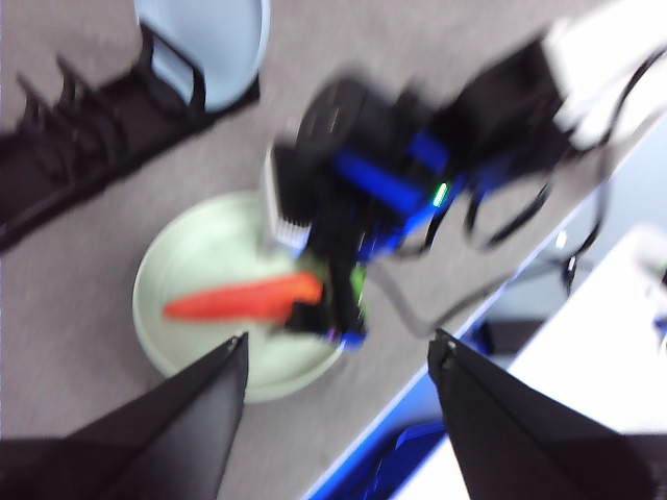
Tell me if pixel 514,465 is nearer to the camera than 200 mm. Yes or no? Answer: Yes.
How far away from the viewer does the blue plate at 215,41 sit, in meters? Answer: 0.510 m from the camera.
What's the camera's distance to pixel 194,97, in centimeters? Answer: Somewhere near 50.9 cm.
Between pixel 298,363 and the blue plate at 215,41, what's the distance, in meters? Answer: I'd say 0.351 m.
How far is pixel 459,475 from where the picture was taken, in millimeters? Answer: Depth: 390 mm.
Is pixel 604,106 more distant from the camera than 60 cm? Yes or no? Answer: No.
